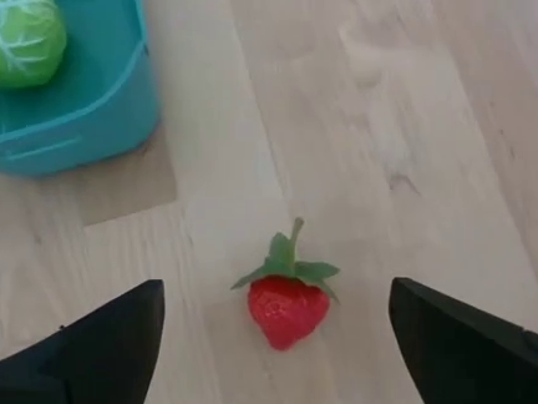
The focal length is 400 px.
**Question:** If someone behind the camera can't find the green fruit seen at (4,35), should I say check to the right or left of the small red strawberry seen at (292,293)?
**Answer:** left

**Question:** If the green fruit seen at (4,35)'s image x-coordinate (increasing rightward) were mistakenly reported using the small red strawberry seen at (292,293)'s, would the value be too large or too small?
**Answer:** too large

